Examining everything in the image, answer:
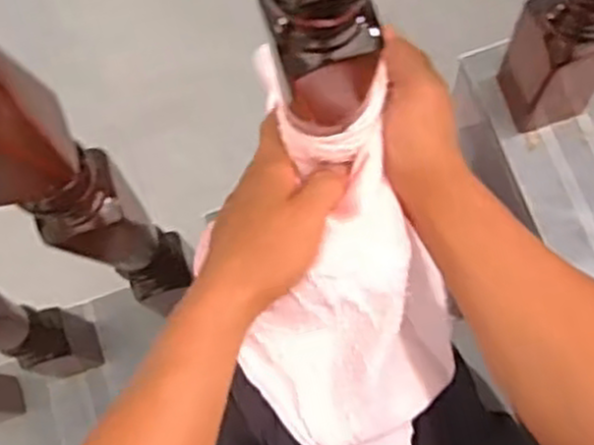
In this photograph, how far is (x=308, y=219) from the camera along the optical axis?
1.568ft

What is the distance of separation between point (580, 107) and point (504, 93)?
0.060 metres

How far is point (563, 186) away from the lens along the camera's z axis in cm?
59.4

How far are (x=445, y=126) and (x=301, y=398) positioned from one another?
8.11 inches

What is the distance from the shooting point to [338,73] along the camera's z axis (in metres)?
0.510

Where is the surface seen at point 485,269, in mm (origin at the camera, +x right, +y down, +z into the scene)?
(112, 28, 462)

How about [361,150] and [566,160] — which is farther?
[566,160]

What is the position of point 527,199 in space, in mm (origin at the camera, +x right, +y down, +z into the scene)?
(178, -17, 597)

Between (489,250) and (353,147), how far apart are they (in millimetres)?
105

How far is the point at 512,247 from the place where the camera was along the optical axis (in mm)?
456

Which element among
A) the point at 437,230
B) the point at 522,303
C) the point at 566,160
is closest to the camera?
the point at 522,303

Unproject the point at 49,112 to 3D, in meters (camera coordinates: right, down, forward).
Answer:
(-0.127, -0.057, 0.414)

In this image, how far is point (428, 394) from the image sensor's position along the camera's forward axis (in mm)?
527

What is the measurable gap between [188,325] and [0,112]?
0.158 metres

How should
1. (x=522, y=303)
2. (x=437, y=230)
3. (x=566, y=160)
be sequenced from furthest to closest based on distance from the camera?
(x=566, y=160) → (x=437, y=230) → (x=522, y=303)

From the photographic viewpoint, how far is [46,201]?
472mm

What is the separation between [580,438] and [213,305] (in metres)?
0.219

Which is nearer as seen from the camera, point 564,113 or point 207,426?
point 207,426

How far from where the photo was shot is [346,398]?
51.5cm

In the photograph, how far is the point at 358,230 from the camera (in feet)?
1.650

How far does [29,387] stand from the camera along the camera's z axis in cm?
111.0

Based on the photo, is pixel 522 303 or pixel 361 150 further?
pixel 361 150

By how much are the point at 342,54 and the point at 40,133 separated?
0.158 m
